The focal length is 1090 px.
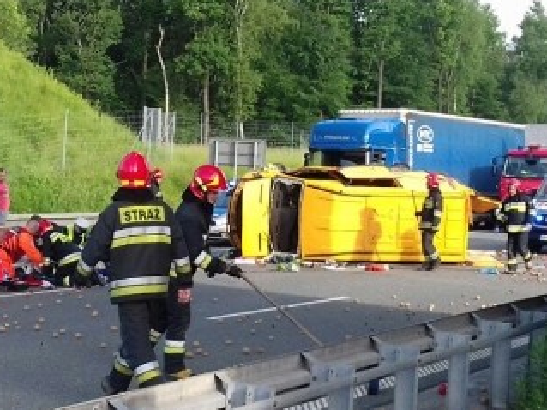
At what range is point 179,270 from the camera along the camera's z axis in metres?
7.87

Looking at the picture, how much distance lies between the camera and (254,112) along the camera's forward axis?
65.5m

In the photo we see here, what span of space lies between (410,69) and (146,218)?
226ft

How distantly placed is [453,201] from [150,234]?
1389 centimetres

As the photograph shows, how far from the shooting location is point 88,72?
208 ft

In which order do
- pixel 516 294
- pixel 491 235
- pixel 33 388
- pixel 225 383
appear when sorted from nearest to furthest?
pixel 225 383 < pixel 33 388 < pixel 516 294 < pixel 491 235

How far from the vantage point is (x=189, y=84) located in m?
65.5

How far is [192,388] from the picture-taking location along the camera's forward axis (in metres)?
5.45

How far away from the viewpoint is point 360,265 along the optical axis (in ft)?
64.7

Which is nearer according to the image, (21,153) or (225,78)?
(21,153)

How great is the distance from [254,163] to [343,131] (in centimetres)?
545

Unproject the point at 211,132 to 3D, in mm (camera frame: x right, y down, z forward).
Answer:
(-3401, -3972, 60192)

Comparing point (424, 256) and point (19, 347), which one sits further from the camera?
point (424, 256)

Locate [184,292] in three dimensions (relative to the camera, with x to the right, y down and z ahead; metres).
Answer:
(-0.66, 0.64, 8.07)

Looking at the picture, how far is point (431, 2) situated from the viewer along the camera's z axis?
253ft

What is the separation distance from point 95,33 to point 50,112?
2967 centimetres

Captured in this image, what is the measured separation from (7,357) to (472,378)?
4110mm

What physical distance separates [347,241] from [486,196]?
681 inches

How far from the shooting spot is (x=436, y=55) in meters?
77.4

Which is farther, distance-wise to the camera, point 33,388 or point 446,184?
point 446,184

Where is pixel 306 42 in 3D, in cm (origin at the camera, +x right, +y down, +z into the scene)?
(201, -1004, 6723)

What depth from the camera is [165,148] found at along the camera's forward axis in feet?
127

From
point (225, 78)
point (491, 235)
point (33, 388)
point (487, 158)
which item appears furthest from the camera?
point (225, 78)
